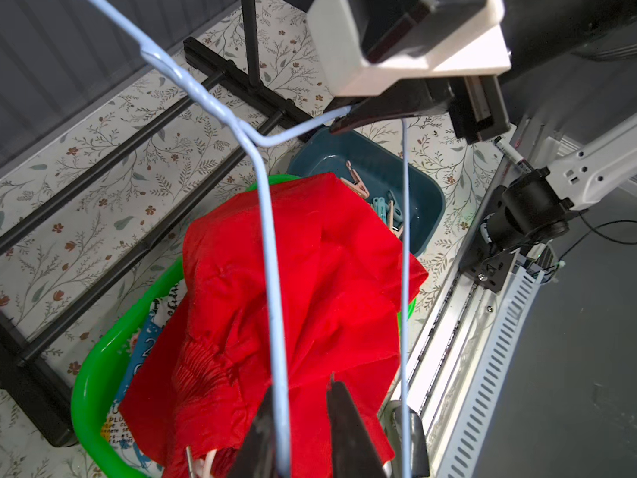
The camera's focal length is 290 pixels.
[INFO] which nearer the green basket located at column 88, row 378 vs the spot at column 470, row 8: the spot at column 470, row 8
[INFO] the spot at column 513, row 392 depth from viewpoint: 43.9 cm
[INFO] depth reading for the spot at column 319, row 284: 26.5 cm
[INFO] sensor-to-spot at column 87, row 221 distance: 45.6 cm
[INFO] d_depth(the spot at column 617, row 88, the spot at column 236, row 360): 33.2 cm
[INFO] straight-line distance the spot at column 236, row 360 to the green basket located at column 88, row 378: 20.5 cm
